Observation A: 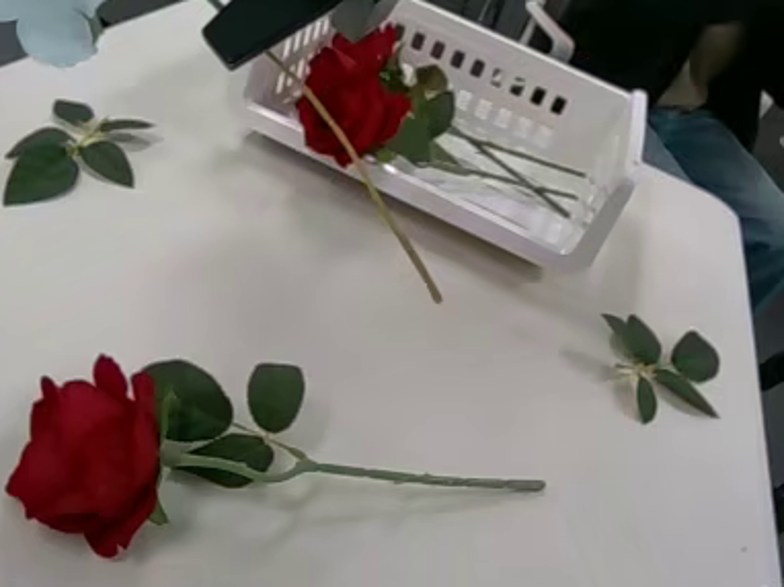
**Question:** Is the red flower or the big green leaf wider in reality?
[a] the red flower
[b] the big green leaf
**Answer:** a

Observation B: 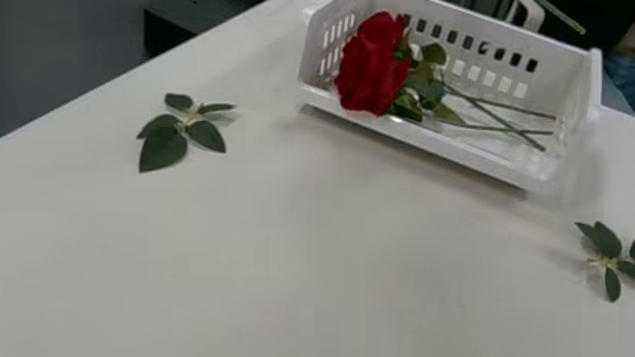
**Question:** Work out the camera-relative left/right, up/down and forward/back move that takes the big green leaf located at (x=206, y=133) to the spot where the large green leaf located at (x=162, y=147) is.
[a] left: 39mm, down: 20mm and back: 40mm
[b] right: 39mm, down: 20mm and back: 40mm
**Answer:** a

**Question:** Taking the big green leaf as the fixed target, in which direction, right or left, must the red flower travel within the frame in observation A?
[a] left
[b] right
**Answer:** b

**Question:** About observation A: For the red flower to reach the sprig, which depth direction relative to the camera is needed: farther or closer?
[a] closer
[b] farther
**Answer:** b

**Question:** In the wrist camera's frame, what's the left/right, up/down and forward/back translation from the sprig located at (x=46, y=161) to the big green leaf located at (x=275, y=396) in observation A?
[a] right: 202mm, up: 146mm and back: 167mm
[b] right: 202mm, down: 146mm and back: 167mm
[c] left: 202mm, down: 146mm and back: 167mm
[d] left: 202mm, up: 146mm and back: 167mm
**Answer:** b

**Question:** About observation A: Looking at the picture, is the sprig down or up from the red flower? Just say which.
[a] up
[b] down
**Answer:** a

